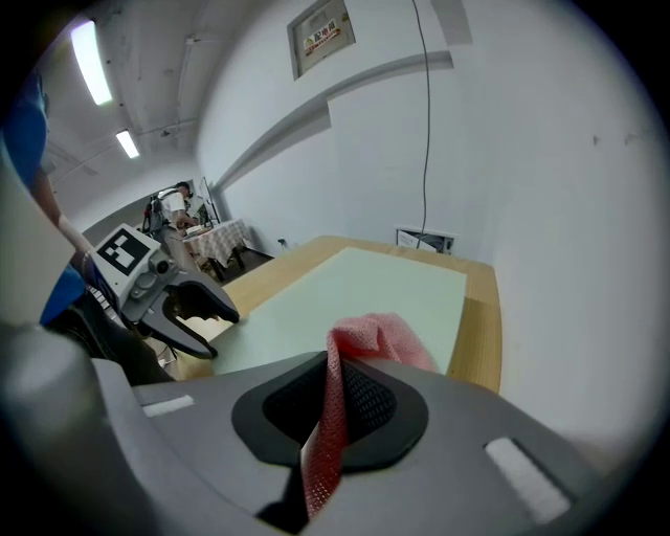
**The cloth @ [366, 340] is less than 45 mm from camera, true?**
no

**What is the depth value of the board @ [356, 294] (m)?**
~0.220 m

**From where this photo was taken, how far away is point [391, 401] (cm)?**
~5.0 cm

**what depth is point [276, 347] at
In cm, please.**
~16.3 cm

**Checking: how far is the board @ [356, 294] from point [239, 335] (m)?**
~0.170 m

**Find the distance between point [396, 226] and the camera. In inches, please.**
~31.7 in

